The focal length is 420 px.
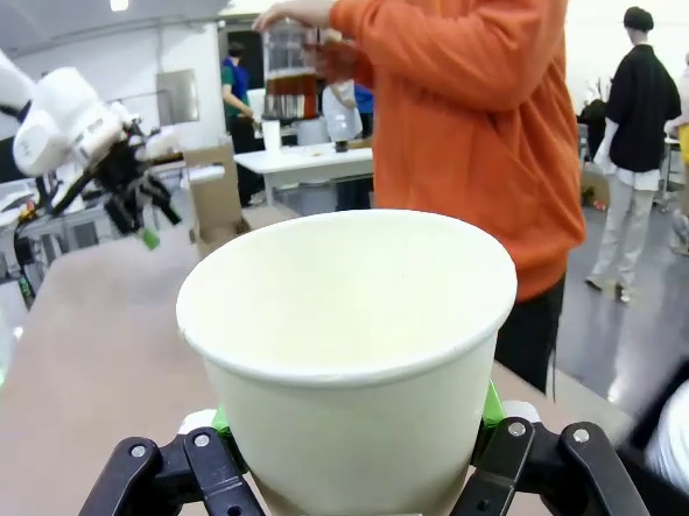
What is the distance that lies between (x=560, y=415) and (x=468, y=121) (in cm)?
35.7

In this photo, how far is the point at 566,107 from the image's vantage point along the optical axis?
1.658ft

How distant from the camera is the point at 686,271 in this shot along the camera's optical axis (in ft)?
8.069

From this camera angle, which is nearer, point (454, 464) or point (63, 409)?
point (454, 464)

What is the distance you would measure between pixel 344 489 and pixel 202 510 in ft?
0.952

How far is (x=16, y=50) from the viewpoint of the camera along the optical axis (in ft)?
13.511

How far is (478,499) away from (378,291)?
0.073m

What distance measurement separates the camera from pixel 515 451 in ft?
0.281

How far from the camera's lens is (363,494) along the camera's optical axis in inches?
3.22

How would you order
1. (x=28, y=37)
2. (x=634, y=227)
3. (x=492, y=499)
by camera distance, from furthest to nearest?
(x=28, y=37)
(x=634, y=227)
(x=492, y=499)

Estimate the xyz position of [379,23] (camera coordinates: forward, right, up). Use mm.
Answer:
(450, 43, 277)

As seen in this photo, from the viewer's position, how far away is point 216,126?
587.6cm

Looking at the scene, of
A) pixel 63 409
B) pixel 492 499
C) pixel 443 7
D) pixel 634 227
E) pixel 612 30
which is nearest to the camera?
pixel 492 499

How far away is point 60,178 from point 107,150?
1.824m

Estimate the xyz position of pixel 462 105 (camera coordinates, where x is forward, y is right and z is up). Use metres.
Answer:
(0.486, 0.145, 0.187)

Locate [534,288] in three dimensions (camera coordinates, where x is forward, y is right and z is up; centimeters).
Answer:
(57.0, 27.3, -4.3)

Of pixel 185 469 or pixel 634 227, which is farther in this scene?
pixel 634 227

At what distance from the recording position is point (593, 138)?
3.745 metres

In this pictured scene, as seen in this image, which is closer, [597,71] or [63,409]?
[63,409]

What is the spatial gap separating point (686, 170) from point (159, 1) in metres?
5.766

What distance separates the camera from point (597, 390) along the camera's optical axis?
1.580 m

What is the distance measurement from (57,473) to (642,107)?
2601mm

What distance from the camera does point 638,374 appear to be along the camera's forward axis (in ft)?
5.319
